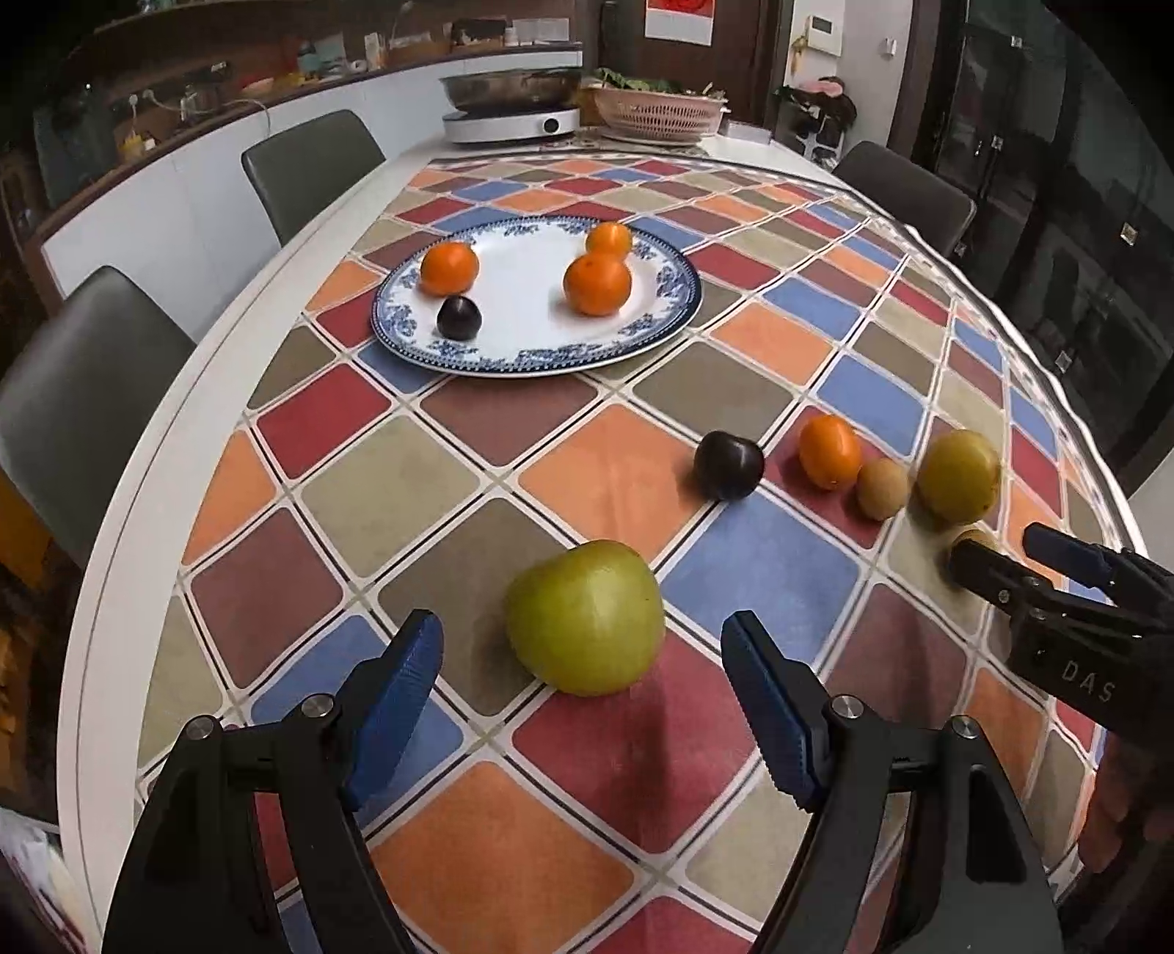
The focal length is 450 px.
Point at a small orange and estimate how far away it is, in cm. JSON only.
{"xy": [596, 282], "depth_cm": 23.2}
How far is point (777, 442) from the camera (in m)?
0.204
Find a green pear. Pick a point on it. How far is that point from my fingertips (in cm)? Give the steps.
Where the fingertips would meet: at (581, 616), depth ≈ 13.1 cm
Green pear: at (585, 614), depth ≈ 11.3 cm
Ahead = object depth - fingertip depth = 11.3 - 13.1 = -1.8 cm
Right of the fingertips ≈ 0.1 cm
Down from the fingertips ≈ -0.5 cm
Straight-line distance = √(ahead² + right² + down²) = √((-1.8)² + 0.1² + (-0.5)²) = 1.9 cm
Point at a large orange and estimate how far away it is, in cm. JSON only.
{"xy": [829, 445], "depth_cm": 17.3}
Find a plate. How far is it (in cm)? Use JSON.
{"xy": [532, 336], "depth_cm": 24.2}
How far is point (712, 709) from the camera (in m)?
0.138
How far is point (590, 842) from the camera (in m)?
0.112
